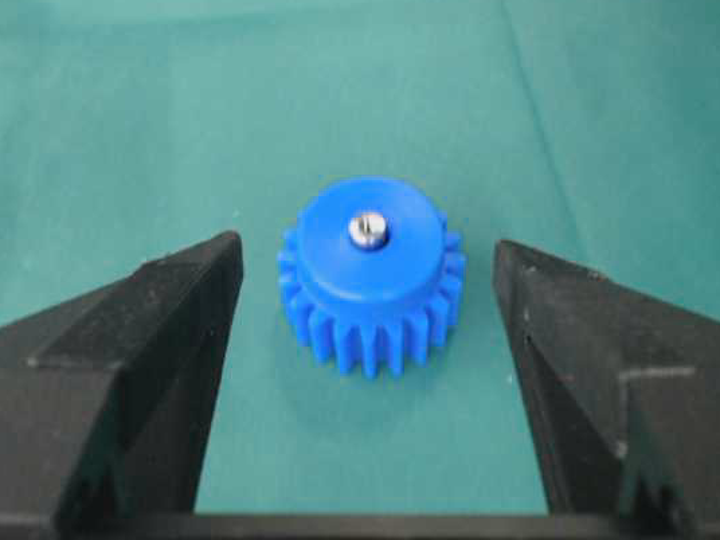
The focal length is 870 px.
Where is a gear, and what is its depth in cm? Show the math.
Pixel: (372, 261)
Opposite edges: (371, 177), (371, 376)
Apparent size = 376 - 177 = 199 px
True size ≈ 6.9 cm
Depth = focal length · true size / apparent size = 870 · 6.9 / 199 = 30.2 cm
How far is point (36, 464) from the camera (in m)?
0.079
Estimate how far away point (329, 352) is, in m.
0.306
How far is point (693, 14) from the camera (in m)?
0.402
